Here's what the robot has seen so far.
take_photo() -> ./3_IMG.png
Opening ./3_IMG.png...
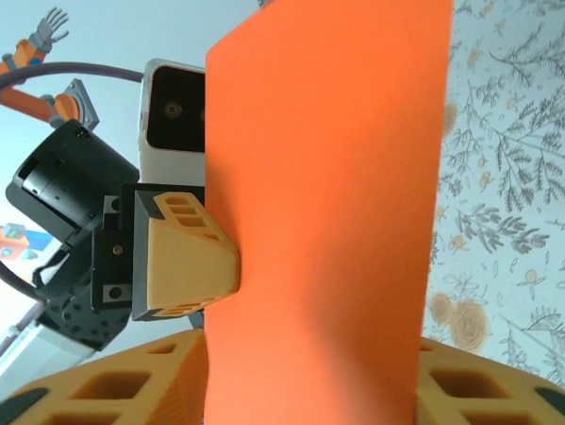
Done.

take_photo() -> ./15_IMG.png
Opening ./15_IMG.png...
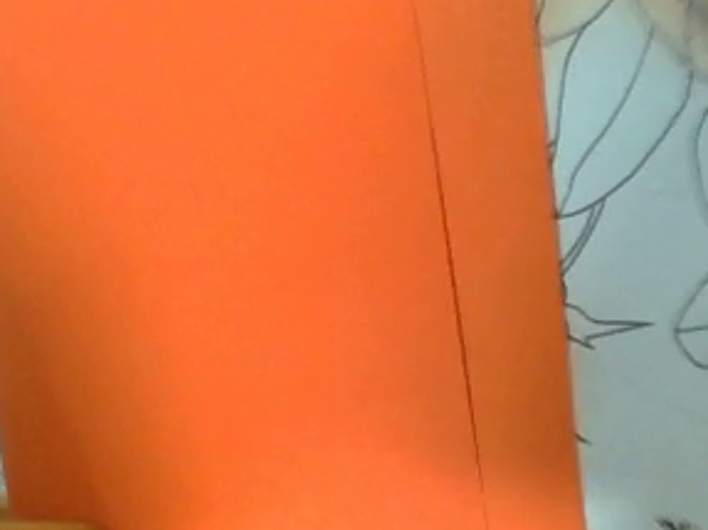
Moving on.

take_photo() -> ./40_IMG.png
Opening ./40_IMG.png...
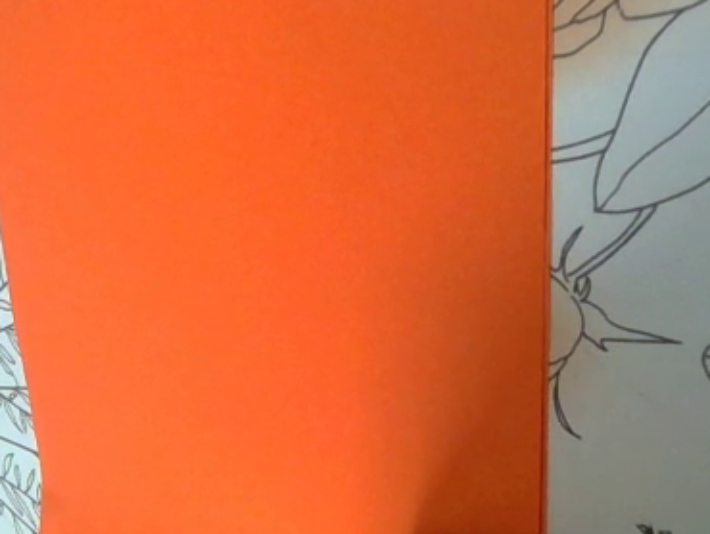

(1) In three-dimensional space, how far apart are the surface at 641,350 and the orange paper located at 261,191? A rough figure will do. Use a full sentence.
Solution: Taking depth into account, the surface at 641,350 and the orange paper located at 261,191 are 0.05 m apart.
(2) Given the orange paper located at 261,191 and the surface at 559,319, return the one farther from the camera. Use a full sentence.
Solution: Seen from the camera, of the orange paper located at 261,191 and the surface at 559,319 the further one is the orange paper located at 261,191.
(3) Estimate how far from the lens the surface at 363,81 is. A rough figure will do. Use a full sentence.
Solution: The surface at 363,81 appears at a camera distance of 0.08 m.
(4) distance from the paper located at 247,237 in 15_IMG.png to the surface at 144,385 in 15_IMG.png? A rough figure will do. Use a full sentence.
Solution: The real-world distance between the paper located at 247,237 in 15_IMG.png and the surface at 144,385 in 15_IMG.png is approximately 0.03 m.
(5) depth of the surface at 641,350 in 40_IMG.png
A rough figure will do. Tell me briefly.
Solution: The depth of the surface at 641,350 in 40_IMG.png is 0.07 m.
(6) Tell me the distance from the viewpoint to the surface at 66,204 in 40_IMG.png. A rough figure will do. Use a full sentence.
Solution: The surface at 66,204 in 40_IMG.png lies at roughly 0.12 m from the camera.
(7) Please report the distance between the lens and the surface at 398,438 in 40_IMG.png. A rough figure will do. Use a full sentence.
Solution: The surface at 398,438 in 40_IMG.png is at a depth of 0.09 m.
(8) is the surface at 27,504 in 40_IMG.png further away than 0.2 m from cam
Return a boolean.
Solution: false
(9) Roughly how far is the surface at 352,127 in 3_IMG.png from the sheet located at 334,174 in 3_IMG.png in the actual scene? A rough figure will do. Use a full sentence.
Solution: A string stretched from the surface at 352,127 in 3_IMG.png to the sheet located at 334,174 in 3_IMG.png would measure 0.01 m.
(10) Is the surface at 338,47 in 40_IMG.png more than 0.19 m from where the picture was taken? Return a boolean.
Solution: false
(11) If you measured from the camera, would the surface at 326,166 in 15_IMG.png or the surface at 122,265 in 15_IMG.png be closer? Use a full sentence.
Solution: In the depth comparison of the surface at 326,166 in 15_IMG.png and the surface at 122,265 in 15_IMG.png, the closer one is the surface at 326,166 in 15_IMG.png.
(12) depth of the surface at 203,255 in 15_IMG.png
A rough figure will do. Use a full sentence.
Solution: The surface at 203,255 in 15_IMG.png is at a depth of 0.13 m.
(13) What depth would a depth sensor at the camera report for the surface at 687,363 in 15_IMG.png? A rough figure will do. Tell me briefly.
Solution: The surface at 687,363 in 15_IMG.png sits 0.09 m from the camera.
